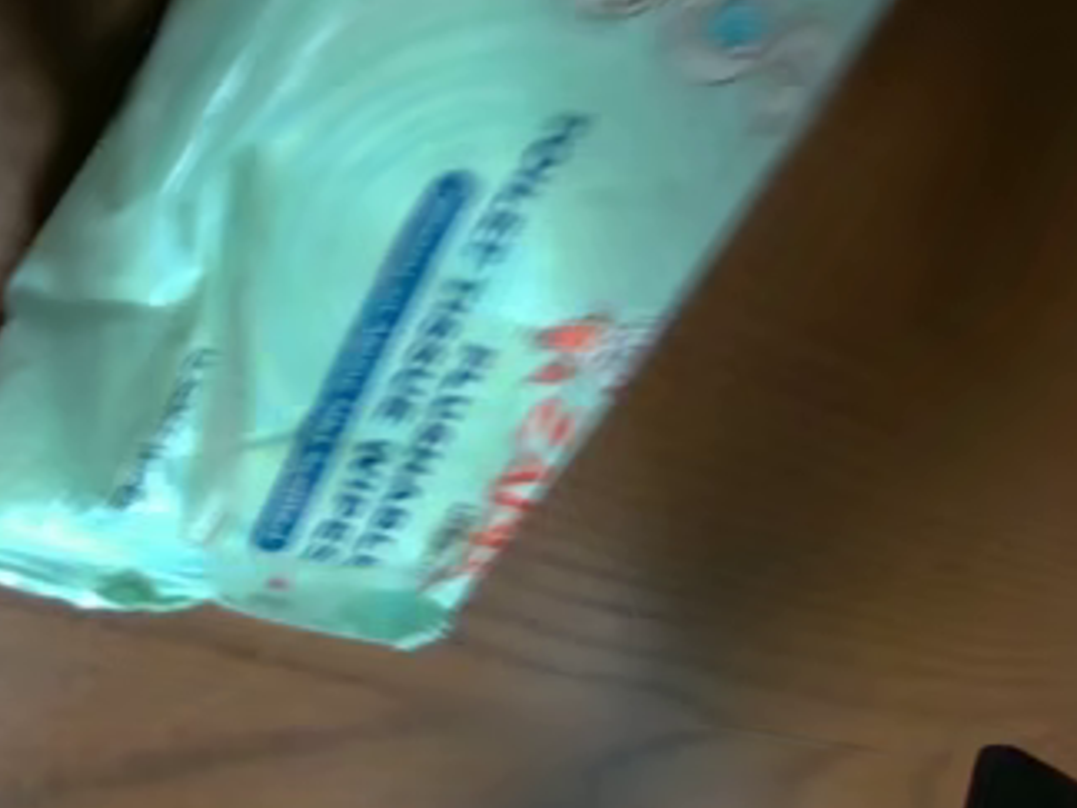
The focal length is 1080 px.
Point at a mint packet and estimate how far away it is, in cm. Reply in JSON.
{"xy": [493, 71], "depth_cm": 10.4}
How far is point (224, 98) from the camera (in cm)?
10.4
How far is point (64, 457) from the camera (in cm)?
11.8
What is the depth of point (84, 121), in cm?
12.1
